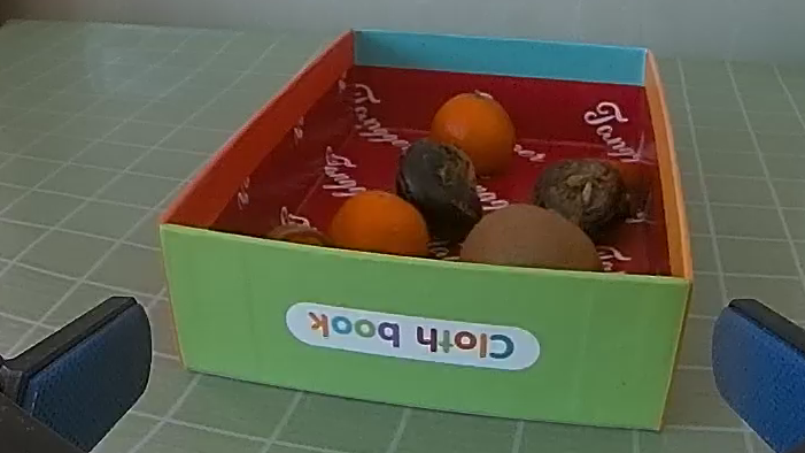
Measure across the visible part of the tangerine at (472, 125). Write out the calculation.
Physical size ≈ 4.2 cm
Opposite edges: (443, 104), (512, 155)
Size in the image = √((512 − 443)² + (155 − 104)²) = 86 px
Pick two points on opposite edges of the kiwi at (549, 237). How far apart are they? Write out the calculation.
Physical size ≈ 4.2 cm
Opposite edges: (472, 230), (592, 241)
Size in the image = √((592 − 472)² + (241 − 230)²) = 121 px
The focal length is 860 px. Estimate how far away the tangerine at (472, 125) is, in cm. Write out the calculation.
Distance from the camera = focal length × physical size / size in the image = 860 × 4.2 / 86 = 42.0 cm
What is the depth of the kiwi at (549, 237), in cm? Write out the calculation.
Distance from the camera = focal length × physical size / size in the image = 860 × 4.2 / 121 = 29.9 cm
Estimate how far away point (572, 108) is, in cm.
46.4
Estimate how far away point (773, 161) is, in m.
0.450
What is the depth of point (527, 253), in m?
0.284
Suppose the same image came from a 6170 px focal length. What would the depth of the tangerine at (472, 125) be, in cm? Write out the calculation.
Distance from the camera = focal length × physical size / size in the image = 6170 × 4.2 / 86 = 301.3 cm
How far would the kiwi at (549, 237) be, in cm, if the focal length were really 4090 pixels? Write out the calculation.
Distance from the camera = focal length × physical size / size in the image = 4090 × 4.2 / 121 = 142.0 cm
